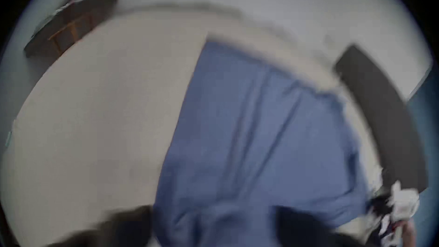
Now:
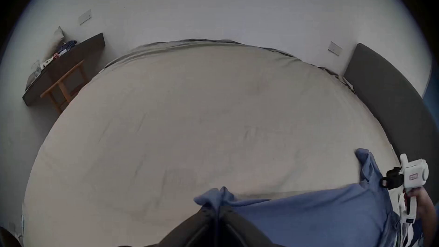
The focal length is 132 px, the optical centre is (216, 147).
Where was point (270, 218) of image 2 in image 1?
[258, 95]
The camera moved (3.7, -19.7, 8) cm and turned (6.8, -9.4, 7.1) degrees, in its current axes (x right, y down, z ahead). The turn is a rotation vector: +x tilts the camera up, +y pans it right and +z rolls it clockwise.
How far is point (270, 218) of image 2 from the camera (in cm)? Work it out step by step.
In image 1: (258, 95)
Lens distortion: too large to triangulate
Depth by eye ≈ 17.0 cm
